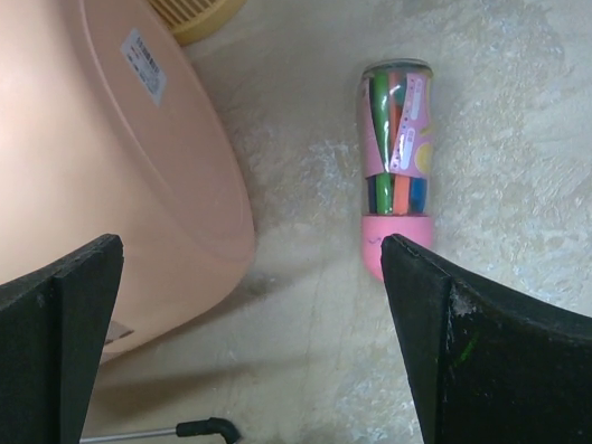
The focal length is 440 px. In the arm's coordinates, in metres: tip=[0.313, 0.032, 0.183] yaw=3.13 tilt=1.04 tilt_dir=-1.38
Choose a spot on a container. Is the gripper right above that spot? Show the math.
Container: pixel (35, 124)
Going straight down, the gripper lands at: (334, 244)
Error right in the image ≈ -0.075 m
Error up in the image ≈ 0.043 m
Image right, in the arm's axes = (cos(yaw), sin(yaw)) = (cos(3.13), sin(3.13)) = (-1.000, 0.012)
Image up, in the arm's axes = (-sin(yaw), cos(yaw)) = (-0.012, -1.000)
Move = error right × image right + error up × image up = -0.075 × (-1.000, 0.012) + 0.043 × (-0.012, -1.000) = (0.074, -0.044) m
Goal = tip + move = (0.313, 0.032) + (0.074, -0.044) = (0.387, -0.012) m
Distance to move = √(0.074² + (-0.044)²) = 0.086 m
Lined up (within 0.02 m)? 0.086 ≥ 0.02, so no
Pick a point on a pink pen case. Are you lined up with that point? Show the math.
Pink pen case: pixel (395, 163)
Going straight down, the gripper lands at: (334, 244)
Error right in the image ≈ 0.044 m
Error up in the image ≈ 0.048 m
Image right, in the arm's axes = (cos(yaw), sin(yaw)) = (cos(3.13), sin(3.13)) = (-1.000, 0.012)
Image up, in the arm's axes = (-sin(yaw), cos(yaw)) = (-0.012, -1.000)
Move = error right × image right + error up × image up = 0.044 × (-1.000, 0.012) + 0.048 × (-0.012, -1.000) = (-0.045, -0.047) m
Goal = tip + move = (0.313, 0.032) + (-0.045, -0.047) = (0.268, -0.015) m
Distance to move = √((-0.045)² + (-0.047)²) = 0.065 m
Lined up (within 0.02 m)? 0.065 ≥ 0.02, so no
